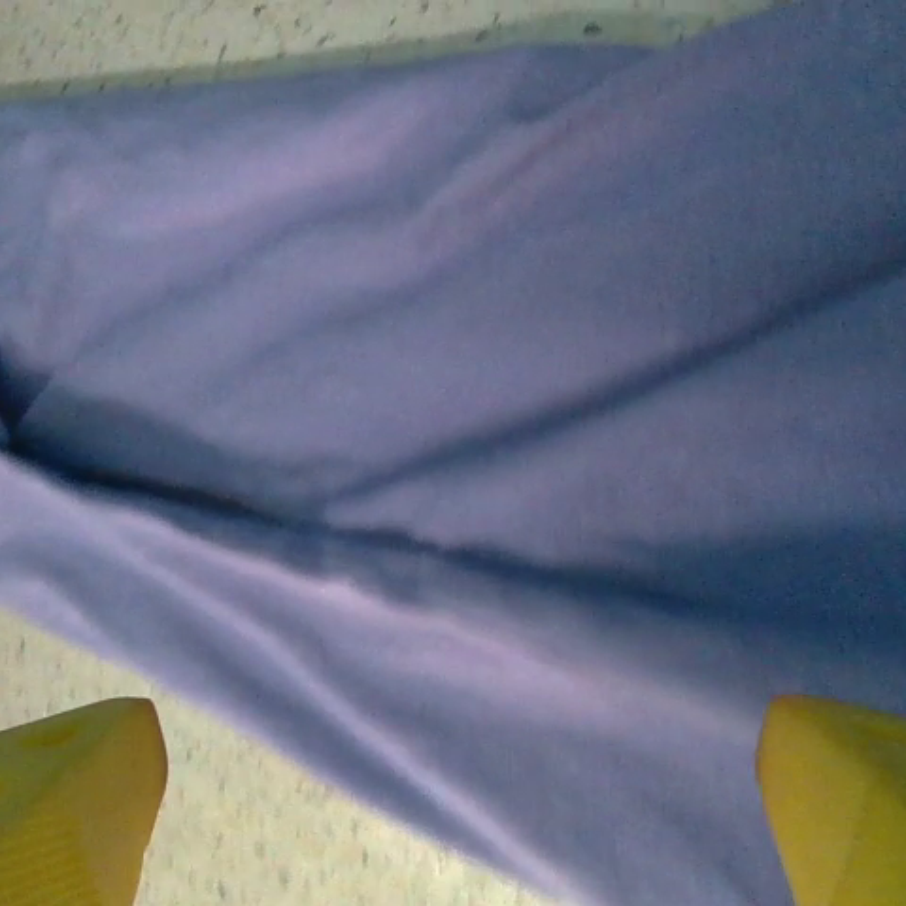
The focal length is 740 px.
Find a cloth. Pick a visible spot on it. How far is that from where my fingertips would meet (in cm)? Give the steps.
Where the fingertips would meet: pixel (459, 735), depth ~ 9.3 cm
Cloth: pixel (497, 419), depth ~ 18.0 cm
Ahead = object depth - fingertip depth = 18.0 - 9.3 = 8.7 cm
Right of the fingertips ~ 1.1 cm
Down from the fingertips ~ -4.4 cm
Distance = sqrt(ahead**2 + right**2 + down**2) = sqrt(8.7**2 + 1.1**2 + (-4.4)**2) = 9.8 cm
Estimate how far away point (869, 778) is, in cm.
7.0
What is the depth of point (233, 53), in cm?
22.5
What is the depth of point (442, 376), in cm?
18.8
